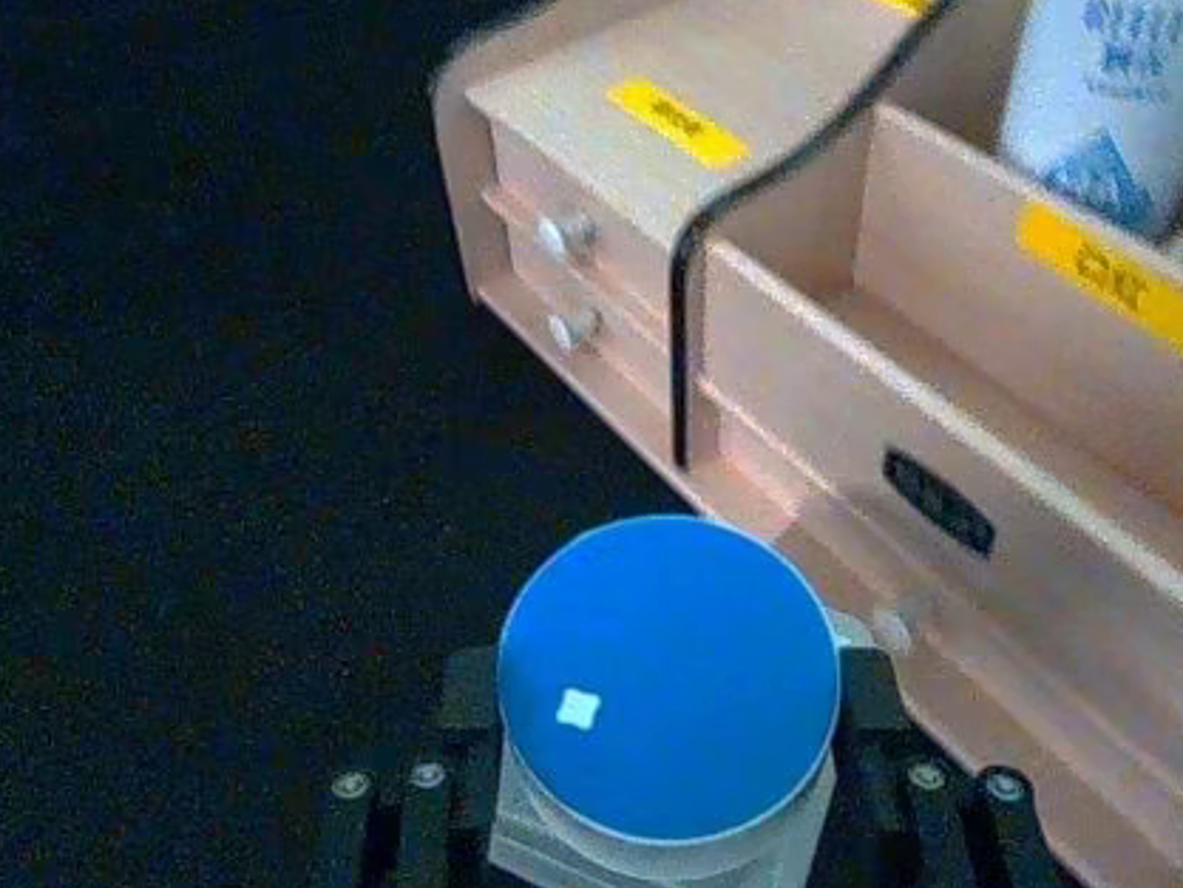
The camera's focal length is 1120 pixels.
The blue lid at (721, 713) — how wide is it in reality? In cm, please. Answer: Close to 4.5 cm.
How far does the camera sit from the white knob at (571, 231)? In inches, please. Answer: Around 12.5 in.
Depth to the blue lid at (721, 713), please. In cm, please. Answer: I'd estimate 14.8 cm.
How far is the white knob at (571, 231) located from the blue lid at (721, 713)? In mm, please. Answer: It comes to 189 mm.
